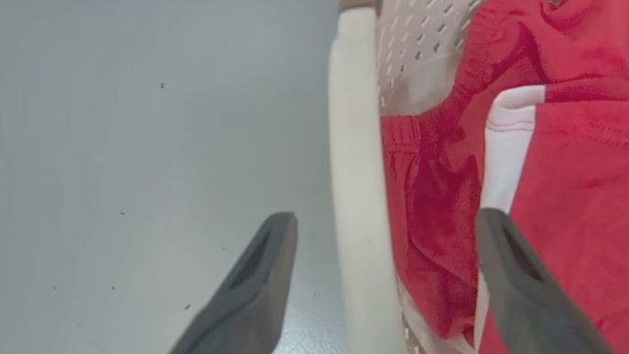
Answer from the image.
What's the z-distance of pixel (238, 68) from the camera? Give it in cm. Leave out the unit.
23.9

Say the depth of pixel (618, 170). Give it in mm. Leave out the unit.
152

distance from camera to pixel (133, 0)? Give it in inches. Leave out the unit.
9.5

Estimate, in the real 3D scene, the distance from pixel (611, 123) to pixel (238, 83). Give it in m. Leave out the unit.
0.174

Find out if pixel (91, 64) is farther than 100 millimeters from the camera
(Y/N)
Y

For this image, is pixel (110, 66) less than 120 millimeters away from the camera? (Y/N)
N

